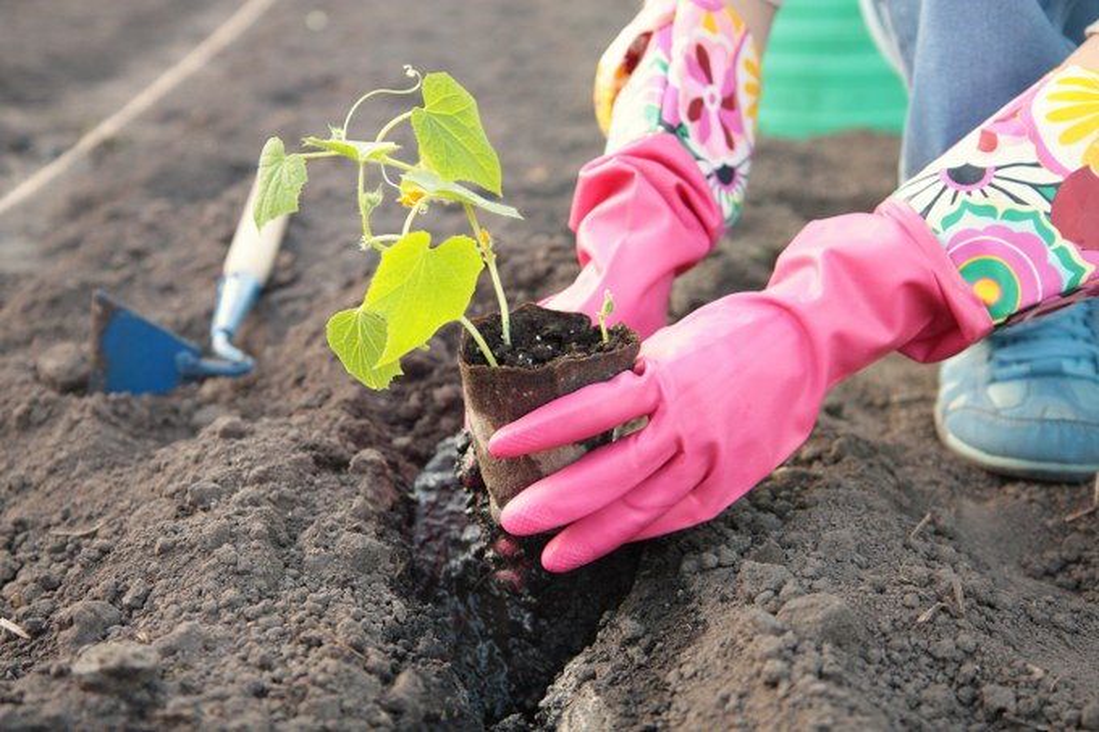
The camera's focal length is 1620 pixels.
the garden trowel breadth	9.9cm.
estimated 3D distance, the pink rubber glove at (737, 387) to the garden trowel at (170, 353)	42.7cm.
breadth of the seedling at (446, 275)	10.6cm.
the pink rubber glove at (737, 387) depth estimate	81.3cm.
